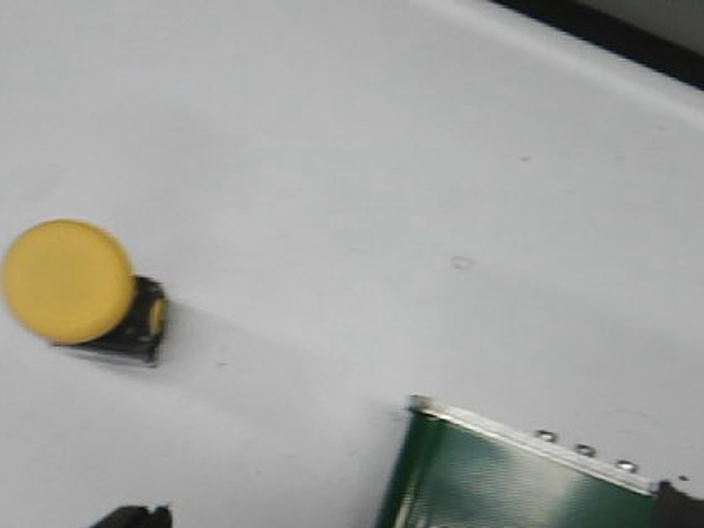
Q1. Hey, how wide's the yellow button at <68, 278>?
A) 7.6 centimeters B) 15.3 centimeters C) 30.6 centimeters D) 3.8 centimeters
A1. D)

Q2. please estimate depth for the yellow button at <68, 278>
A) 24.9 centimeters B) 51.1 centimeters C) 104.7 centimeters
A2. A)

